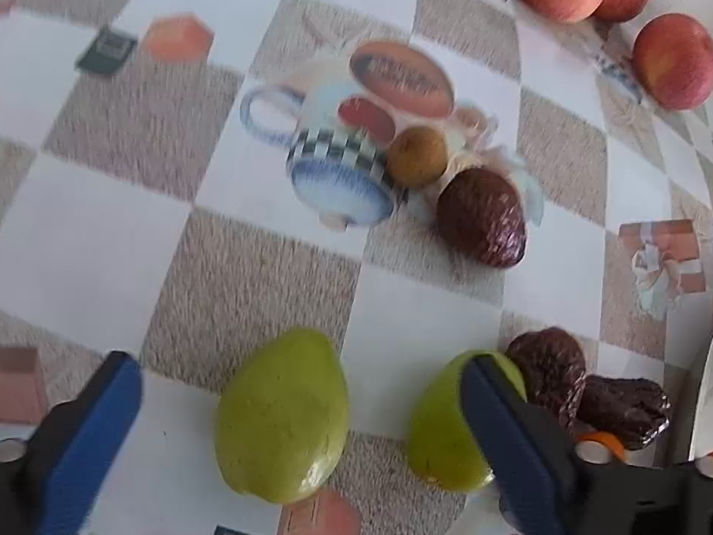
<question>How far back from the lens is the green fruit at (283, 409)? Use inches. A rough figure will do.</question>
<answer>4 inches.</answer>
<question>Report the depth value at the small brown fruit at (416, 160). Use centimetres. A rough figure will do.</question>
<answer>17 centimetres.</answer>
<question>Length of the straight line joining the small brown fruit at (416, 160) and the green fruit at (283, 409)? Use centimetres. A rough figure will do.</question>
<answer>10 centimetres.</answer>
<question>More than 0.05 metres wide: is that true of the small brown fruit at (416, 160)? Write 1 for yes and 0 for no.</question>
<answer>0</answer>
